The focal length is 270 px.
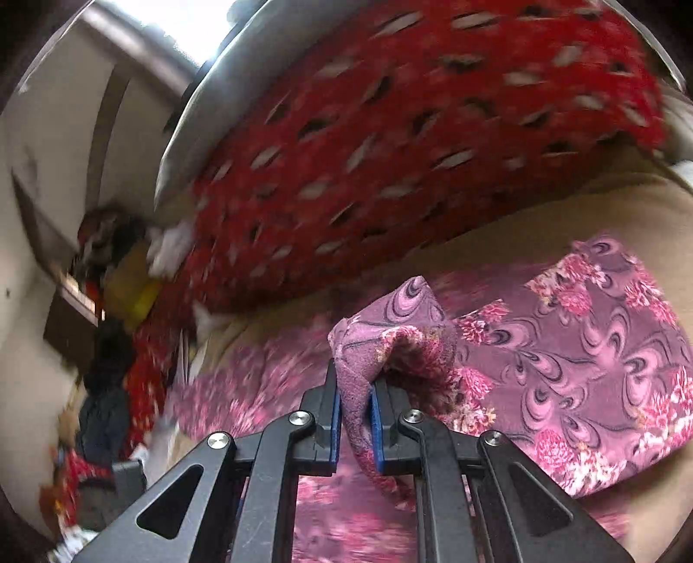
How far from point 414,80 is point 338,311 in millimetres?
276

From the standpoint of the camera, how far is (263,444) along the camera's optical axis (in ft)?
0.208

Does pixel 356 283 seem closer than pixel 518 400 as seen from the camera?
No

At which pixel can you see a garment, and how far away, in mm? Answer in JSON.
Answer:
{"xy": [403, 334], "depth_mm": 101}

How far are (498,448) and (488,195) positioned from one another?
299 millimetres

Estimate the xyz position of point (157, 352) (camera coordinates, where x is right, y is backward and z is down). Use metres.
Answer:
(-0.697, -0.757, 0.213)

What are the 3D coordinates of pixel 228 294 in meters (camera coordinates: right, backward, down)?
(-0.273, -0.551, 0.002)

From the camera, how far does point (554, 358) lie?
0.126m

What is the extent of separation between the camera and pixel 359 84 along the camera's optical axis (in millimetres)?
210

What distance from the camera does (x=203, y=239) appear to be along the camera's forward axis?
1.439 feet

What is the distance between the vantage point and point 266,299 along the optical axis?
53.9 cm

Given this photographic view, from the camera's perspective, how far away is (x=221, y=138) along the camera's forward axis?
0.278 m

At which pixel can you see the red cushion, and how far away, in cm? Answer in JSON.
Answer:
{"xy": [390, 130], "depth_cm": 24.6}

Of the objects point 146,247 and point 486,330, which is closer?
point 486,330

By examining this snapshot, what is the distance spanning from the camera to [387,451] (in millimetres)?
67

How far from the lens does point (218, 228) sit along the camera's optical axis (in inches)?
16.08

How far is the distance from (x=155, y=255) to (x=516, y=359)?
2.545ft

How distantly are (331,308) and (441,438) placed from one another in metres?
0.275

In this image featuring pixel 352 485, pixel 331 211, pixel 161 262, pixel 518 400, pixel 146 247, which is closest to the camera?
pixel 518 400
